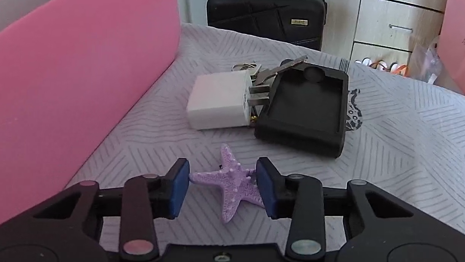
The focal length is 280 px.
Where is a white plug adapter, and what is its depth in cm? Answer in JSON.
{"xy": [217, 100], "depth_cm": 20.0}
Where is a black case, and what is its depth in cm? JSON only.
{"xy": [305, 112], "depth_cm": 20.4}
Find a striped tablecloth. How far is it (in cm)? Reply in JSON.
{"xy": [414, 142], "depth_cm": 18.6}
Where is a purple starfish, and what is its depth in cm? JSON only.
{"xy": [234, 186], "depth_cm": 16.1}
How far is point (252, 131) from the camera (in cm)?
20.8
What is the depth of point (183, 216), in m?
0.158
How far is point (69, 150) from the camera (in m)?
0.168
